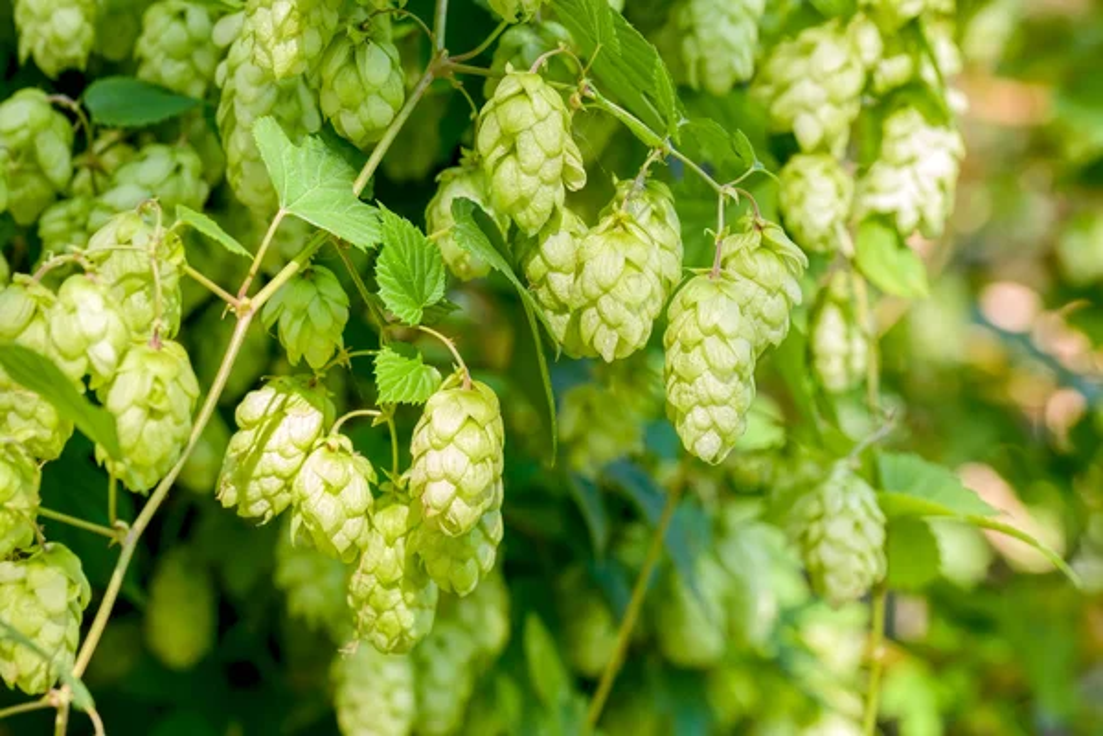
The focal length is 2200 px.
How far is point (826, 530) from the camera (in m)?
0.61
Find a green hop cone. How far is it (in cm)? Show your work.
Location: (708, 367)
Edges: (708, 275), (710, 462)
Size in the image = √((710 - 708)² + (462 - 275)²) = 187 px
Real size ≈ 3.9 cm
Distance from the camera = focal length · real size / size in the image = 2200 · 3.9 / 187 = 45.9 cm
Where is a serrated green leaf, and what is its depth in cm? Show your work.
Location: (317, 184)
Edges: (256, 124), (377, 243)
Size in the image = √((377 - 256)² + (243 - 124)²) = 170 px
Real size ≈ 3.7 cm
Distance from the camera = focal length · real size / size in the image = 2200 · 3.7 / 170 = 47.9 cm
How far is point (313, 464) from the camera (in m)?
0.46
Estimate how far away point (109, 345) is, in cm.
43.8
